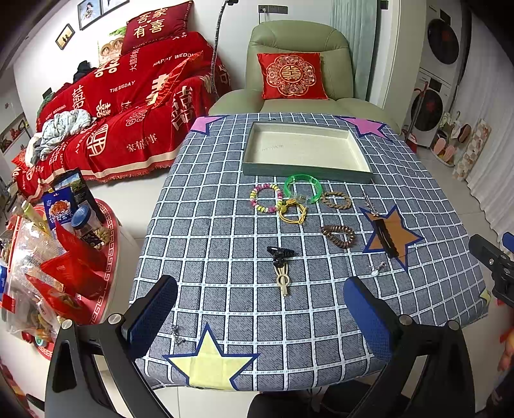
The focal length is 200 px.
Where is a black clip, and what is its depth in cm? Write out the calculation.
Location: (279, 253)
Endpoints: (278, 268), (281, 247)
Span in the image = sqrt((281 - 278)^2 + (268 - 247)^2) = 21 px
Real span: about 3.1 cm
Distance = focal length * real span / span in the image = 200 * 3.1 / 21 = 29.5 cm
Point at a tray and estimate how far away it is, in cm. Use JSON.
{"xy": [281, 150], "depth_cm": 47.7}
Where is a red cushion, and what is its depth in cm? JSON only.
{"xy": [291, 76], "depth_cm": 96.8}
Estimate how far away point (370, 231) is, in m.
0.329
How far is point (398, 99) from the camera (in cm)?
98.1
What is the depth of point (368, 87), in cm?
111.0
